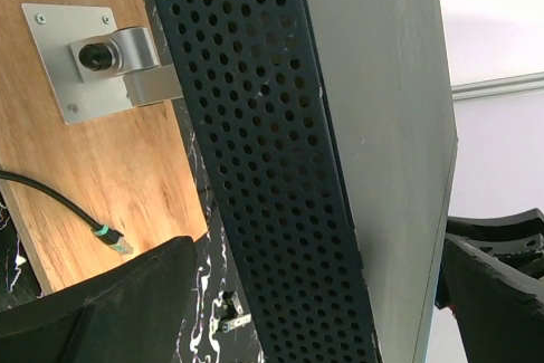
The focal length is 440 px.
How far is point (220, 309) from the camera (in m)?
0.596
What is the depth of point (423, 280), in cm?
21.9
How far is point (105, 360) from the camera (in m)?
0.088
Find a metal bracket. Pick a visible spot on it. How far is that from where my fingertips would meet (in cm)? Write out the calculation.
Where the fingertips would meet: at (318, 249), depth ≈ 14.9 cm
Metal bracket: at (105, 70), depth ≈ 38.1 cm
Ahead = object depth - fingertip depth = 38.1 - 14.9 = 23.2 cm
Right of the fingertips ≈ -19.1 cm
Down from the fingertips ≈ -12.7 cm
Total distance = sqrt(ahead^2 + right^2 + down^2) = sqrt(23.2^2 + (-19.1)^2 + (-12.7)^2) = 32.6 cm
